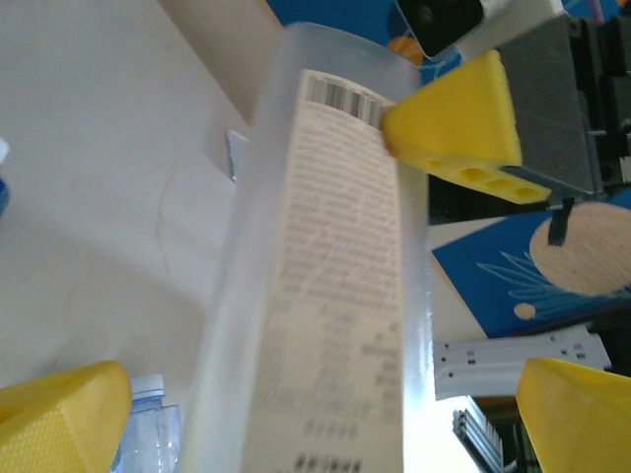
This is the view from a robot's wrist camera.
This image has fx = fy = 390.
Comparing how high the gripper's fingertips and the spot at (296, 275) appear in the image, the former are lower.
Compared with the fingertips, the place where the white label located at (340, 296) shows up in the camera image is higher.
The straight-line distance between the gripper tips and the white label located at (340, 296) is 2.2 cm.
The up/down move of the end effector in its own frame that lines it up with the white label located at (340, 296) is 2.0 cm up.
